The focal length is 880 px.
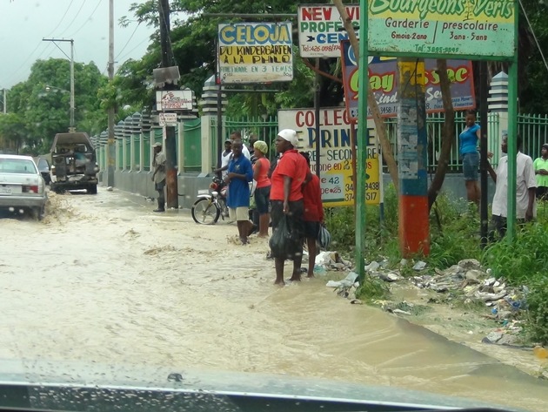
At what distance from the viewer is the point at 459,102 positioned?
11039 mm

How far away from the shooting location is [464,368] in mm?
6176

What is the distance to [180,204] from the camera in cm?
2281

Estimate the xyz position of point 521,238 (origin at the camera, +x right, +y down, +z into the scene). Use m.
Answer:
(2.56, 0.33, 9.12)

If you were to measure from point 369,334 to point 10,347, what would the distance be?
2.93 m

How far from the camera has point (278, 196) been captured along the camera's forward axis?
970 cm

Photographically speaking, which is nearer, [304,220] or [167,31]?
[304,220]

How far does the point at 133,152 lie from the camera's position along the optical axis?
35562 millimetres

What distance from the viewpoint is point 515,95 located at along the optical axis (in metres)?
9.69

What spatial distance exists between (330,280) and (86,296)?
2.70m

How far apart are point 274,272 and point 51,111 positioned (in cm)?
6706

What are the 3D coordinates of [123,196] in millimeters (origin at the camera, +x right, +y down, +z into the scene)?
(-5446, -345, 31797)

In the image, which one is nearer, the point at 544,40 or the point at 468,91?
the point at 468,91

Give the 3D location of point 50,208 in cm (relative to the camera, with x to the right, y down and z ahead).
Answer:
(-504, 6, 1981)

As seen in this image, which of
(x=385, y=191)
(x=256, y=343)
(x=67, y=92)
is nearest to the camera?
(x=256, y=343)

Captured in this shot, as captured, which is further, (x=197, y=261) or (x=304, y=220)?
(x=197, y=261)

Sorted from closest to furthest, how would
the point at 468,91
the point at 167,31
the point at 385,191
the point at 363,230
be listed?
the point at 363,230 → the point at 468,91 → the point at 385,191 → the point at 167,31

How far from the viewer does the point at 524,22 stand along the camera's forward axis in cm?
2055

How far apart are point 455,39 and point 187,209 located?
44.1ft

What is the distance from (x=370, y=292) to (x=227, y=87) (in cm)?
1304

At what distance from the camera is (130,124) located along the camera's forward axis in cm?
3712

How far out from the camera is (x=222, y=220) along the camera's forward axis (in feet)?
58.7

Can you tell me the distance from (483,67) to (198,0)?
20.4m
